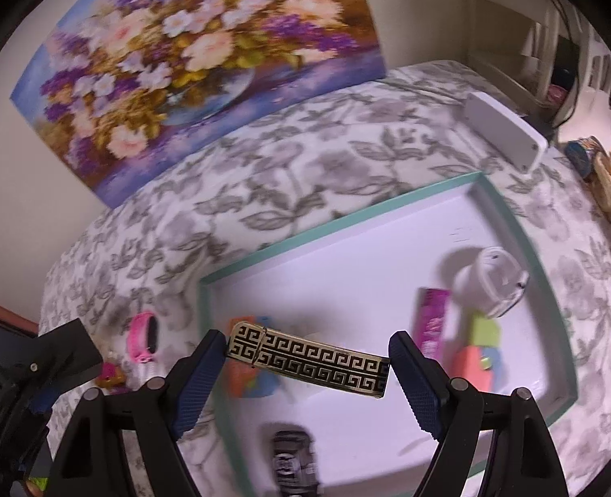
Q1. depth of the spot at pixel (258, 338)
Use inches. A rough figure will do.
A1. 4 inches.

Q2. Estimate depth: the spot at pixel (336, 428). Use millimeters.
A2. 158 millimeters.

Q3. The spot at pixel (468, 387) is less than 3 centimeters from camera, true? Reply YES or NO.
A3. NO.

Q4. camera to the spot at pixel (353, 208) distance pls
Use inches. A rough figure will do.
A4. 9 inches.

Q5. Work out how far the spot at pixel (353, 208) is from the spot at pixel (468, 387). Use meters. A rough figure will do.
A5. 0.20 meters.

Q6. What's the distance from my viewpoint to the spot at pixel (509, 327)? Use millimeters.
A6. 148 millimeters.

